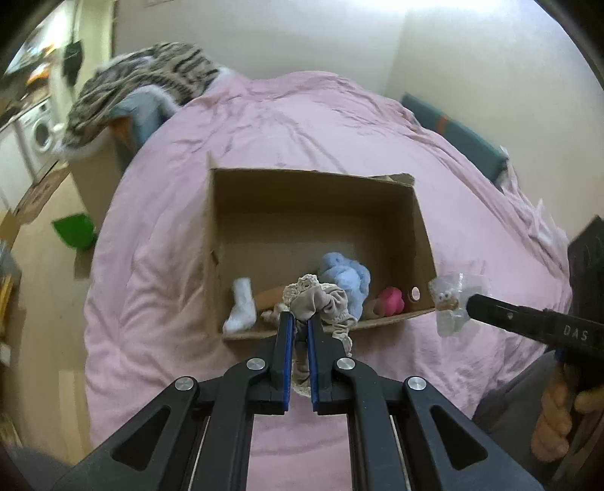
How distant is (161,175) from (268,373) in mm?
482

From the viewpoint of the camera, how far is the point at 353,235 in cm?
37.8

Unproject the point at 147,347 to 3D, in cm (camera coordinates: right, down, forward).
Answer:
(-19.3, 11.6, 23.5)

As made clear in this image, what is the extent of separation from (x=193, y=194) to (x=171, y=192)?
1.84 inches

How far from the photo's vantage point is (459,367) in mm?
273

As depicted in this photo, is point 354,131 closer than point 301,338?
No

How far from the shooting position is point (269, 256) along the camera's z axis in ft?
1.097

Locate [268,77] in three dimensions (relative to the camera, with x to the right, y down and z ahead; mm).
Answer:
(-219, -1280, 1289)

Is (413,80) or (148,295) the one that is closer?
(148,295)

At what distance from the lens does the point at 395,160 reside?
0.744 meters

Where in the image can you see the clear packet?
(451, 302)

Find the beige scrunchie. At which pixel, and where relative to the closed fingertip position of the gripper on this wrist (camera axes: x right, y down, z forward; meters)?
[321,304], offset (0.013, -0.008, -0.004)

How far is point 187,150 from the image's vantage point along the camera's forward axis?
0.495 m

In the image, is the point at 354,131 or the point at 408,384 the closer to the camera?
the point at 408,384

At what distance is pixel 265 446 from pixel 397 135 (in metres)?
1.271

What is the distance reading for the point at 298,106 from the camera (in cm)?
103.1

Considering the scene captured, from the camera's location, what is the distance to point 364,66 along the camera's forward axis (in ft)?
4.364

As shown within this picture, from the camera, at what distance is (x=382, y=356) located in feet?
0.935

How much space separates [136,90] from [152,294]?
56.2 cm
